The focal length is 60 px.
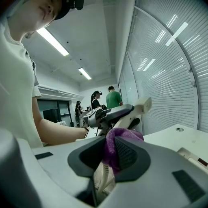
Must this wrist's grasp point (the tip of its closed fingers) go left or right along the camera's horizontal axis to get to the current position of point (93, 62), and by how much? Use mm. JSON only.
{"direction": "left", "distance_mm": 662}

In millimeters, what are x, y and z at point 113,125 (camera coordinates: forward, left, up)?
(167, -25, -62)

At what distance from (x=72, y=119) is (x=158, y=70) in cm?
481.4

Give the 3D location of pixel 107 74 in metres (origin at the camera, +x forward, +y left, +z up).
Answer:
(4.753, -0.221, 2.447)

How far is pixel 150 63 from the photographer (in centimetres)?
62.1

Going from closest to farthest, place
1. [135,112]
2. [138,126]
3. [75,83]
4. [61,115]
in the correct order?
1. [135,112]
2. [138,126]
3. [61,115]
4. [75,83]

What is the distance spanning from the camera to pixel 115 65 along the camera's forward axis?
3.60m

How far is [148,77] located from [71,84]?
4759 mm

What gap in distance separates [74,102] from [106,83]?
9.349 feet

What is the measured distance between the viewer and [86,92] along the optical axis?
5.08 m

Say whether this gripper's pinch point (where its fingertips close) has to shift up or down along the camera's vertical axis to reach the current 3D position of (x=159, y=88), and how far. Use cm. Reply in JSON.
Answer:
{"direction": "up", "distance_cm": 25.0}

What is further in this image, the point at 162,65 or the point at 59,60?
the point at 59,60

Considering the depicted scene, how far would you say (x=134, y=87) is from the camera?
1.39 m

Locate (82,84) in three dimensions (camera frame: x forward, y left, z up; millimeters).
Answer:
(5175, 1881, 1720)

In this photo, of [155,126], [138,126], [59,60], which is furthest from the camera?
[59,60]

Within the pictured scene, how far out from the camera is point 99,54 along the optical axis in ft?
8.70

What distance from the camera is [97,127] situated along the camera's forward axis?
6.54 inches

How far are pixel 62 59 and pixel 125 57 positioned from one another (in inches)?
109.10

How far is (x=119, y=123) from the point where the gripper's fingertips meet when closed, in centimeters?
5.1

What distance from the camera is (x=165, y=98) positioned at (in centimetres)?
49.8

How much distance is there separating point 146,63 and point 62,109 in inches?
178.69

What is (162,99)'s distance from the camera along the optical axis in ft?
1.82

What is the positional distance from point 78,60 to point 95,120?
358.2 cm

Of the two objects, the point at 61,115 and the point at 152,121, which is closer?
the point at 152,121

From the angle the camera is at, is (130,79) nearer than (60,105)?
Yes

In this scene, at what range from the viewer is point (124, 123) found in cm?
14.8

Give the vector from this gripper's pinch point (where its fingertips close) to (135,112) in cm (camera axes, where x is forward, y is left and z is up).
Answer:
(5.4, -8.5, 3.0)
